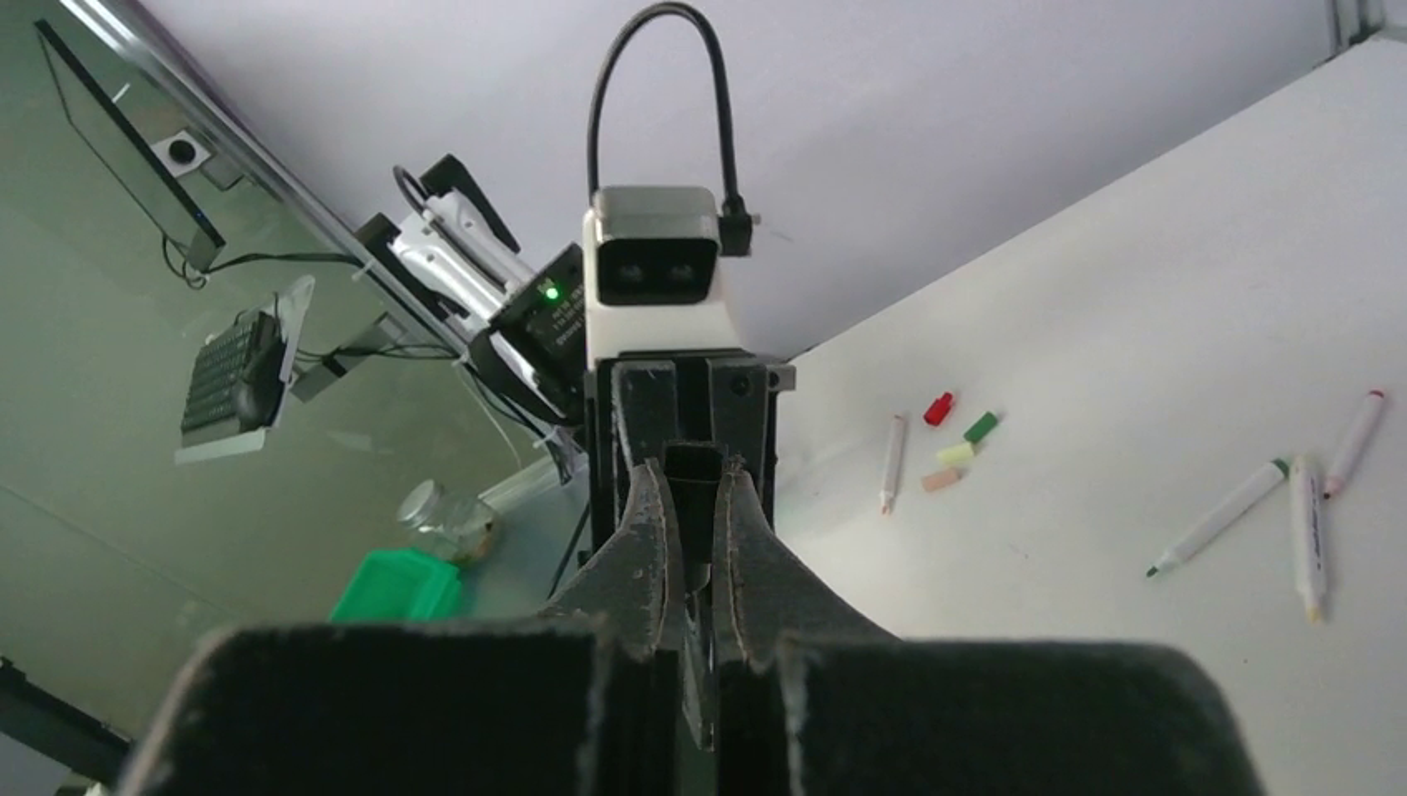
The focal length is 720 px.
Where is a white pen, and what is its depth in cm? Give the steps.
Location: (1268, 476)
Edge pixels: (1151, 576), (1284, 463)
Span in pixels = sqrt((1284 - 1151)^2 + (576 - 463)^2) = 175 px
Real span: about 11.0 cm
Distance = focal length * real span / span in pixels = 720 * 11.0 / 175 = 45.3 cm
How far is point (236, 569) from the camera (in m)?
1.44
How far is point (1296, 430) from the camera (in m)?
0.47
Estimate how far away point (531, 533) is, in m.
0.94
